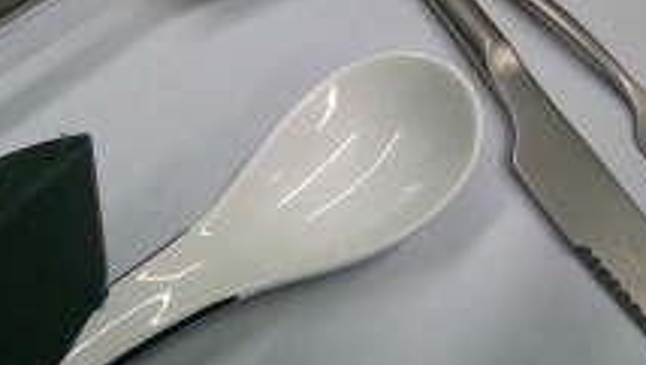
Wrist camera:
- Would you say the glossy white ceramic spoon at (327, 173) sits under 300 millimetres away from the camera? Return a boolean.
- True
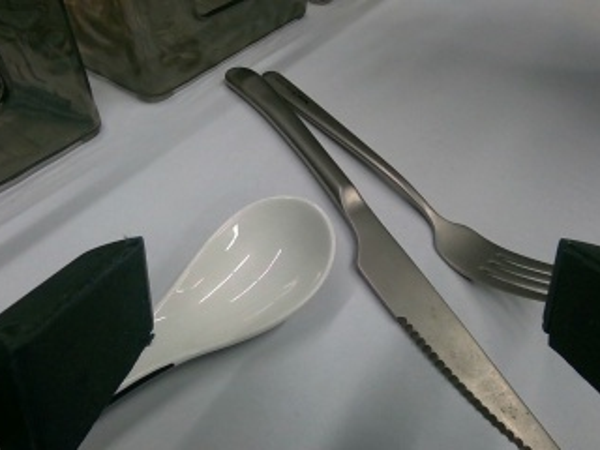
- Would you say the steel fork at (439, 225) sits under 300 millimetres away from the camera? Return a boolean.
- True
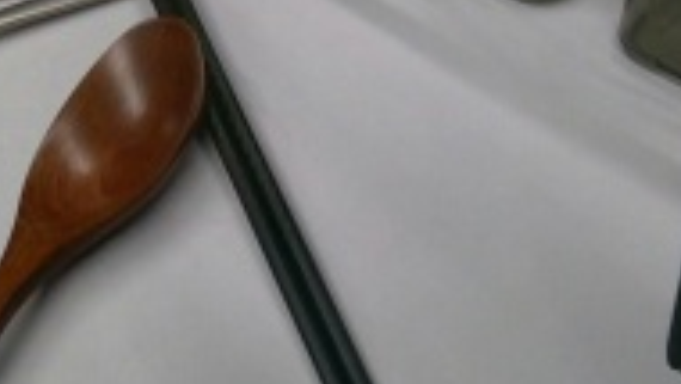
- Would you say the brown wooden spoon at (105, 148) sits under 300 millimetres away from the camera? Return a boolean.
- True
